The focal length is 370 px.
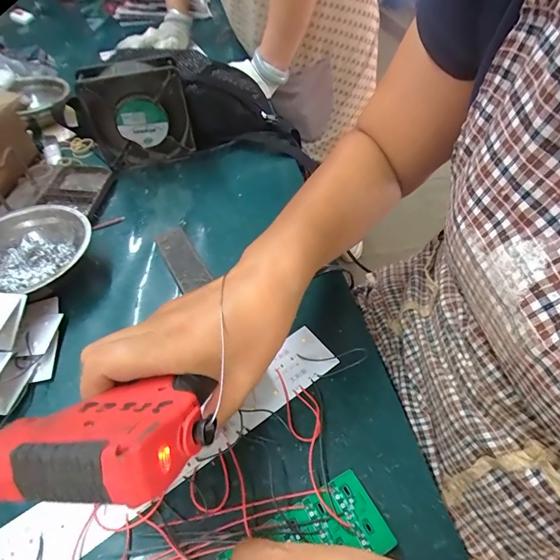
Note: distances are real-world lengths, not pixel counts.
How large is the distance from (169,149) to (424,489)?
47.5 cm

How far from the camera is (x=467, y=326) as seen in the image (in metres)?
0.278

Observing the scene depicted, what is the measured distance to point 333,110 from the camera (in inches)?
30.82

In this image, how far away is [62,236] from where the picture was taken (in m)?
0.402

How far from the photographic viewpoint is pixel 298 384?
0.979 ft

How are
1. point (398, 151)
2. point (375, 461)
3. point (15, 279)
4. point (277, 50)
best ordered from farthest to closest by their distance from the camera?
point (277, 50) → point (15, 279) → point (398, 151) → point (375, 461)

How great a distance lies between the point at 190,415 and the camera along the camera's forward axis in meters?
0.167

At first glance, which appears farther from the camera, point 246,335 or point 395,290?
point 395,290

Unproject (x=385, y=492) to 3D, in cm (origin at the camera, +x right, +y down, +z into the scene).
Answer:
(7.1, 14.3, 24.7)

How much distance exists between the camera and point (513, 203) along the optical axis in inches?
7.63

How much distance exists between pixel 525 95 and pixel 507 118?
0.012 m

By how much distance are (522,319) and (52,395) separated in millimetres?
333

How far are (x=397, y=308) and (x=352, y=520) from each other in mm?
223

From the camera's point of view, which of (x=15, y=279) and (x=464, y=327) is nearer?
(x=464, y=327)

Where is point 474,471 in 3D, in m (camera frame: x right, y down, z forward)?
(0.145, 0.143, 0.275)

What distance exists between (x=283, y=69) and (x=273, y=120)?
14.2cm

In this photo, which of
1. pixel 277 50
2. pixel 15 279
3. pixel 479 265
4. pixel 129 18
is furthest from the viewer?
pixel 129 18

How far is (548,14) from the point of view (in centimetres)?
17.2

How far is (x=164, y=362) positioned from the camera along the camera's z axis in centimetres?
19.8

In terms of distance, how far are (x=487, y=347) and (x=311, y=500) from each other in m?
0.160

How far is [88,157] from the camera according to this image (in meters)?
0.516

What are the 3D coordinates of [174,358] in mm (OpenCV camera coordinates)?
(-57, 43, 199)

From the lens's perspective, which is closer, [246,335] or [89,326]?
[246,335]
